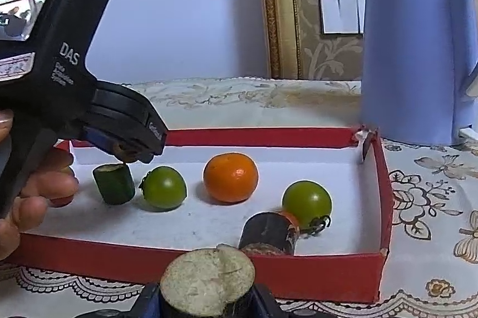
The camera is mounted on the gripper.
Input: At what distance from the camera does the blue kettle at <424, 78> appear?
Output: 372mm
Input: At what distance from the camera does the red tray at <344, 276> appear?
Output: 210mm
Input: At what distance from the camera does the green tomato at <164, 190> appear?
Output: 324mm
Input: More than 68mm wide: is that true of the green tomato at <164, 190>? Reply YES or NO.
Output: NO
